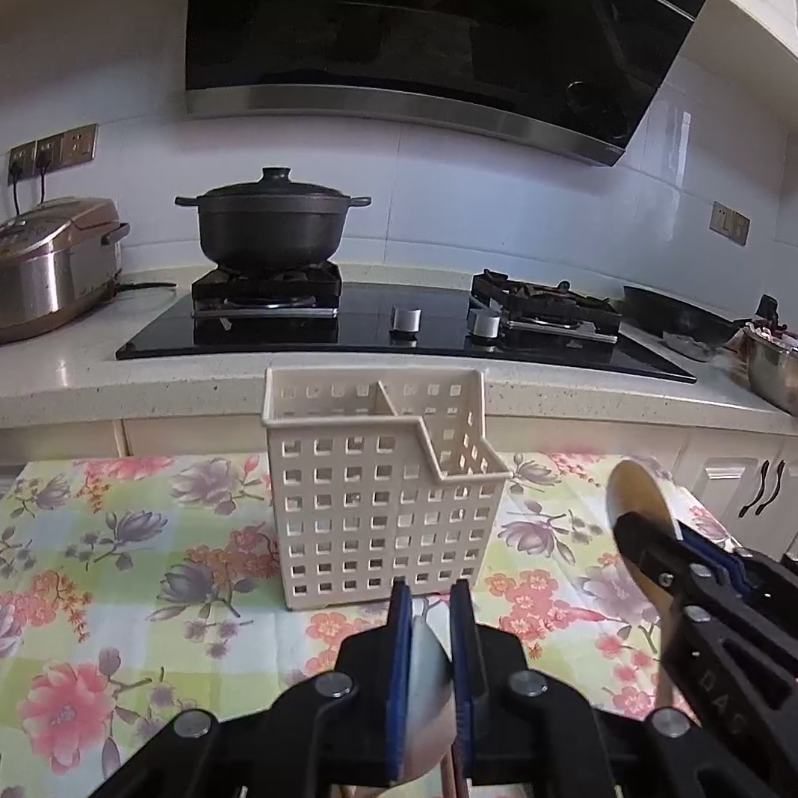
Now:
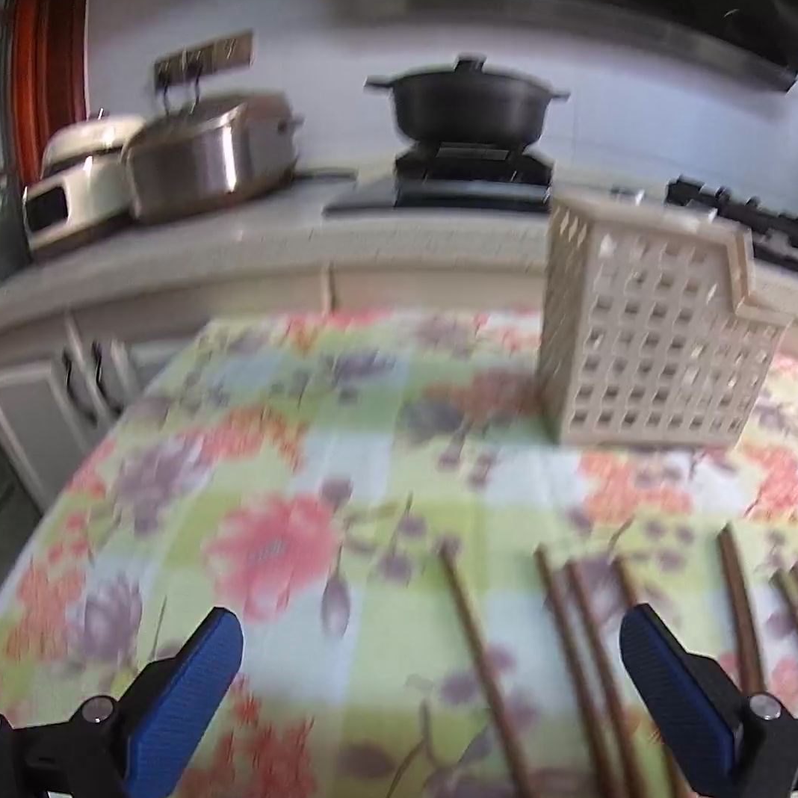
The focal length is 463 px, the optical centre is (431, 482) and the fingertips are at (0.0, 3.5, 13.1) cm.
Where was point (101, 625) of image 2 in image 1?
out of view
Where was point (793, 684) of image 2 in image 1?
out of view
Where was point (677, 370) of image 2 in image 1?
[387, 539]
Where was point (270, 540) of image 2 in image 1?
[64, 705]
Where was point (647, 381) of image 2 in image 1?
[358, 552]
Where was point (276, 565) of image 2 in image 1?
[69, 727]
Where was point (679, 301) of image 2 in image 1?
[373, 483]
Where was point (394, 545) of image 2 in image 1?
[150, 711]
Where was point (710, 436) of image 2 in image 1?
[441, 584]
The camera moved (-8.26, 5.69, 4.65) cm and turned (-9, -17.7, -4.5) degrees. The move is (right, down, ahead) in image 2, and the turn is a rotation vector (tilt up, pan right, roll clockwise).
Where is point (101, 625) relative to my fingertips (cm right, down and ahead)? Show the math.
Match in image 1: out of view, so can't triangulate
Estimated depth ≈ 18.2 cm
Right of the camera ≈ -16.7 cm
Down from the camera ≈ 7.2 cm
Offset = (right, down, depth) - fingertips = (-16.7, 7.2, 18.2) - (0.0, 3.5, 13.1) = (-16.7, 3.7, 5.1) cm
Is that point where the fingertips would close? no
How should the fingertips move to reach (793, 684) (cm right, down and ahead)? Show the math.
Match in image 1: out of view, so can't triangulate
Estimated depth ≈ 15.4 cm
Right of the camera ≈ 17.3 cm
Down from the camera ≈ 9.7 cm
Offset = (right, down, depth) - fingertips = (17.3, 9.7, 15.4) - (0.0, 3.5, 13.1) = (17.3, 6.2, 2.3) cm
Is that point where the fingertips would close? no
